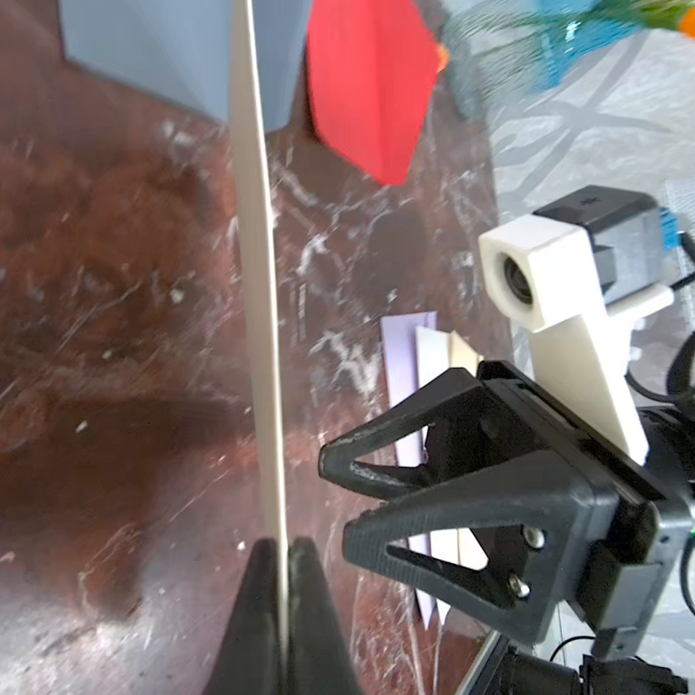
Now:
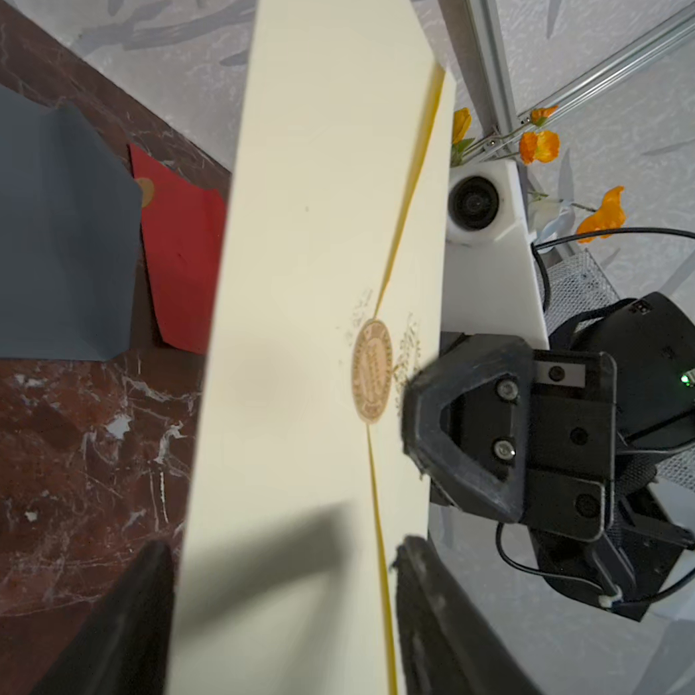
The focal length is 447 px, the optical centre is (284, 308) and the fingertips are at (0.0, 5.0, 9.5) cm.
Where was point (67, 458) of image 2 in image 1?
[214, 241]
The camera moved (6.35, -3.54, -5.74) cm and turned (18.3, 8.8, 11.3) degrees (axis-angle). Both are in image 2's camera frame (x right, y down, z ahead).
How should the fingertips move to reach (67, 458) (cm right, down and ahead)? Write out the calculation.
Same point in image 1: (214, 241)
Lens distortion: small
With the camera's turn undone = (214, 241) rotated by (-18.3, -8.8, -11.3) degrees = (142, 408)
Disparity in x = 142 - 67 = 75 px
Pixels from centre = 142 - 284 = -142 px
Depth = (focal length · move right - pixels from centre · move ahead) / disparity = (447 · 6.35 - (-142) · (-5.74)) / 75 = (2838.45 - 815.08) / 75 = 2023.37 / 75 = 27.0 cm
Right of the camera ≈ -13.1 cm
Down from the camera ≈ 8.4 cm
Offset = (right, down, depth) - fingertips = (-13.1, 8.4, 27.0) - (0.0, 5.0, 9.5) = (-13.1, 3.4, 17.5) cm
If I closed now, would that point be between the fingertips? no
